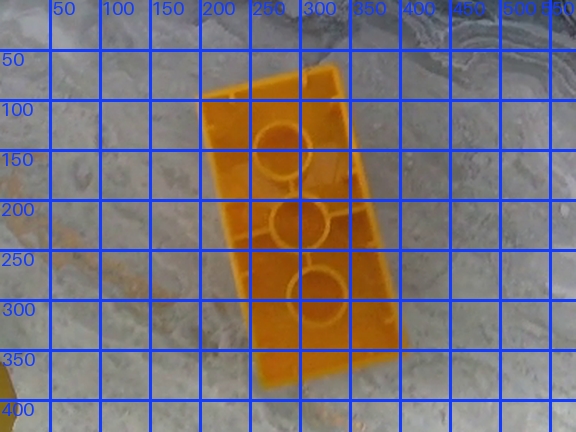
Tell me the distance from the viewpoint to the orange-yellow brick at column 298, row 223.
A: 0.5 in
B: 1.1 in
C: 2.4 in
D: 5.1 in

D: 5.1 in

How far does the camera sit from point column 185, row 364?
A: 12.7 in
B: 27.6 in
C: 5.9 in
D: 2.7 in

C: 5.9 in

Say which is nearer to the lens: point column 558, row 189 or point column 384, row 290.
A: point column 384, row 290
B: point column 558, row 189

A: point column 384, row 290

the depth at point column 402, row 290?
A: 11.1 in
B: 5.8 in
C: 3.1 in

B: 5.8 in

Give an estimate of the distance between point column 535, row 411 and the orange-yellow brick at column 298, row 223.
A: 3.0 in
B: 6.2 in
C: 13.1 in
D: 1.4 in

A: 3.0 in

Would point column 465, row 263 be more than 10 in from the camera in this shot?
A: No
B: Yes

A: No

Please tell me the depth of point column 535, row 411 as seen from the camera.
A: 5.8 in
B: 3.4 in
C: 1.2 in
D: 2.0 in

A: 5.8 in

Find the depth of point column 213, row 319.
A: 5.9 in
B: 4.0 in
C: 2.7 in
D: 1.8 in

A: 5.9 in

